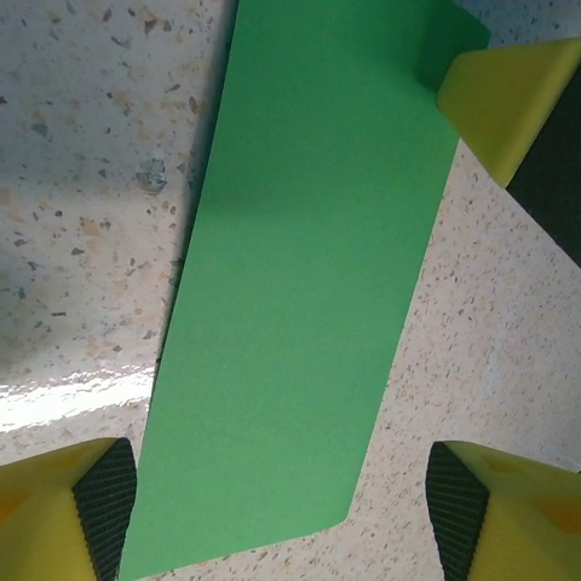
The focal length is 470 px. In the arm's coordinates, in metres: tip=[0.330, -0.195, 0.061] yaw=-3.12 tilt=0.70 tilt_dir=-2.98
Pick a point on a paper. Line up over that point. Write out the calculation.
Paper: pixel (304, 280)
Going straight down, the gripper lands at: (162, 362)
Error right in the picture ≈ 0.049 m
Error up in the picture ≈ 0.013 m
Picture right, in the arm's axes = (cos(yaw), sin(yaw)) = (cos(-3.12), sin(-3.12)) = (-1.000, -0.022)
Picture up, in the arm's axes = (-sin(yaw), cos(yaw)) = (0.022, -1.000)
Move = error right · picture right + error up · picture up = 0.049 · (-1.000, -0.022) + 0.013 · (0.022, -1.000) = (-0.049, -0.014) m
New position = tip + move = (0.330, -0.195) + (-0.049, -0.014) = (0.281, -0.209) m
Distance to move = √((-0.049)² + (-0.014)²) = 0.051 m
Lined up before the move (within 0.02 m)? 0.051 ≥ 0.02, so no
